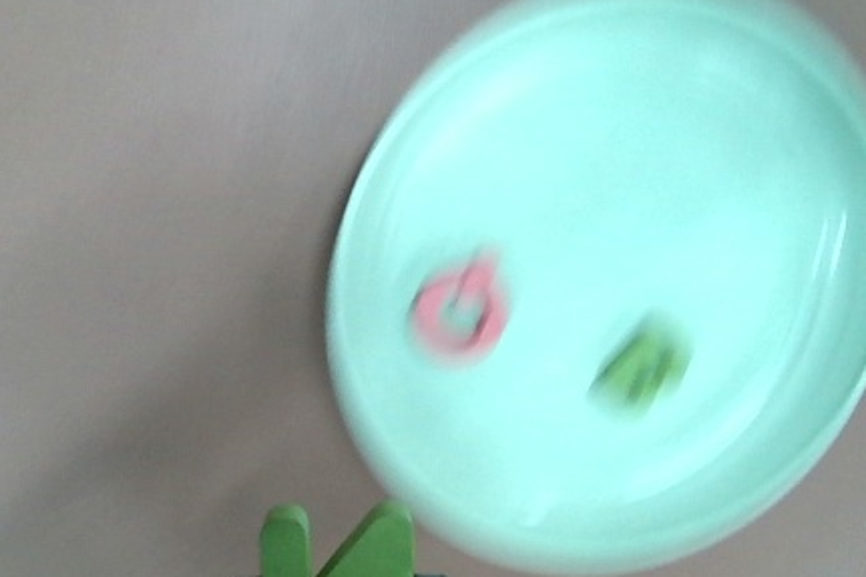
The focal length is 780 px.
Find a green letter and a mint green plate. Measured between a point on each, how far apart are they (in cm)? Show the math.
Green letter: at (637, 364), depth ≈ 28.6 cm
Mint green plate: at (684, 153), depth ≈ 26.9 cm
Gap in the image plane ≈ 7.5 cm
Depth gap = 28.6 - 26.9 = 1.7 cm
Straight-line distance = √(gap in the image plane² + depth gap²) = √(7.5² + 1.7²) = 7.7 cm
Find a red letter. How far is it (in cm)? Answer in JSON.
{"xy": [461, 310], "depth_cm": 27.3}
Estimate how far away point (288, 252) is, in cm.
26.7
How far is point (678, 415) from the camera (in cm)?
29.4
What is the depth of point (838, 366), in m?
0.284
